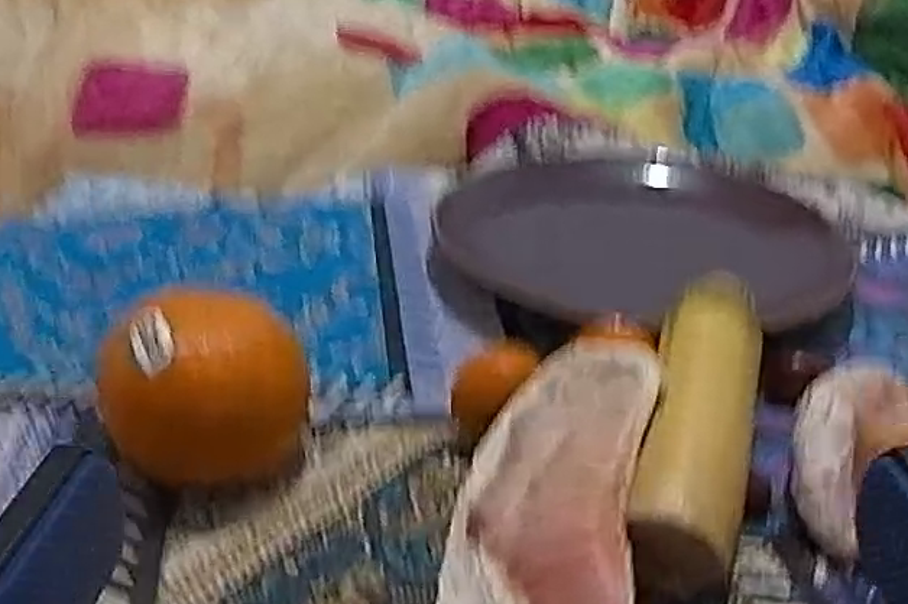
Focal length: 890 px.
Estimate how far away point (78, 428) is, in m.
0.270
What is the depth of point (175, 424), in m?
0.231
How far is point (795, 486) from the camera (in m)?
0.248
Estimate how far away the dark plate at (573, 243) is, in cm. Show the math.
Real size: about 19.1 cm
Opposite edges: (436, 232), (855, 254)
Size in the image = sqrt((855 - 436)^2 + (254 - 232)^2) = 420 px
Depth = focal length * real size / size in the image = 890 * 19.1 / 420 = 40.5 cm
